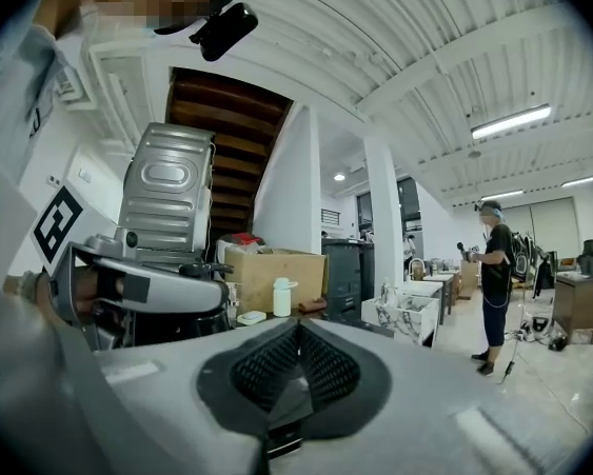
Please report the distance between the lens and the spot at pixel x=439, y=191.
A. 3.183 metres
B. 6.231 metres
A.
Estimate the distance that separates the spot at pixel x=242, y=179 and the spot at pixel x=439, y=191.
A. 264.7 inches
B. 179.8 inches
B.
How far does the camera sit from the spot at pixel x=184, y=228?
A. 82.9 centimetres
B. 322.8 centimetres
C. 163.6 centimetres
A.
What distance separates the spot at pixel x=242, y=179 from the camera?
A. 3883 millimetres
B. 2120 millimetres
B.
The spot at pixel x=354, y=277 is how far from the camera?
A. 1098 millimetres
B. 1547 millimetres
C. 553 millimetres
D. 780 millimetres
B.
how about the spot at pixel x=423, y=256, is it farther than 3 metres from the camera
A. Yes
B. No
A.
